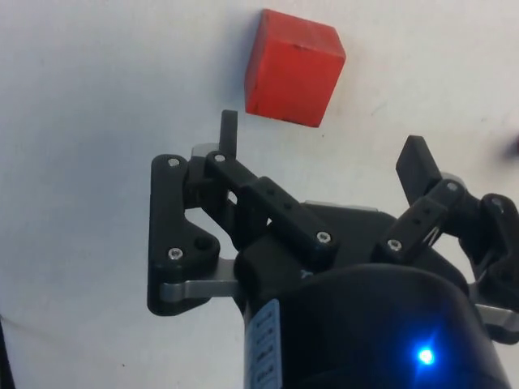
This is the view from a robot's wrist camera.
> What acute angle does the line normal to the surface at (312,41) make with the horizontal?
around 1 degree
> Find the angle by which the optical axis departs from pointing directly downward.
around 38 degrees
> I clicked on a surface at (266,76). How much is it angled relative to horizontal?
around 3 degrees
